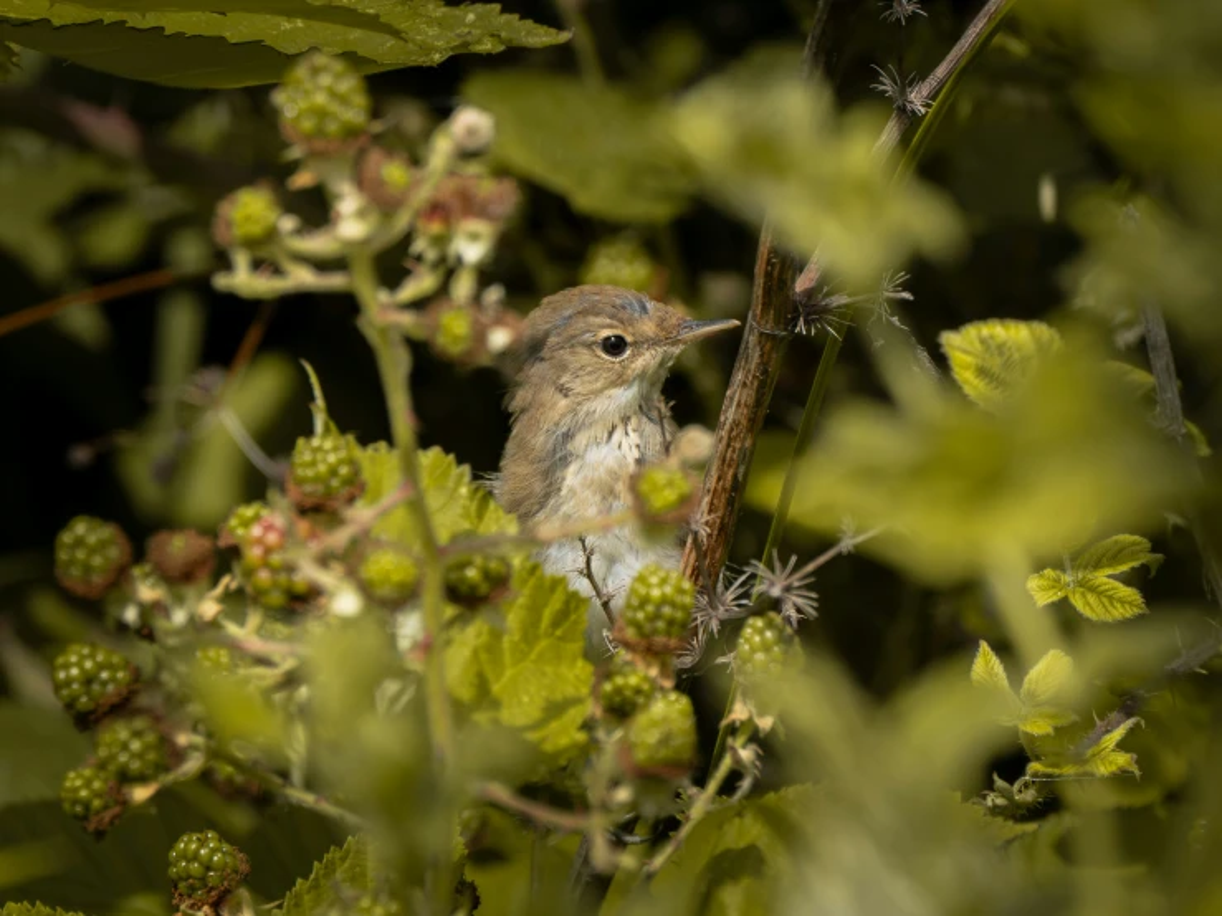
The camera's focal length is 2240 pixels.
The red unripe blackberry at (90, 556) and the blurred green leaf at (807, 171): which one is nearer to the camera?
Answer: Going with the blurred green leaf.
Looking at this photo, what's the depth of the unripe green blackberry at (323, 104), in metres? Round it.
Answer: Maybe 0.31 metres.
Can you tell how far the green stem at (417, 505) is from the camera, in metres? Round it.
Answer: 0.32 metres from the camera.
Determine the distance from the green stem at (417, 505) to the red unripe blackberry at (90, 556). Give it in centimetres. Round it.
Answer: I get 9 centimetres.
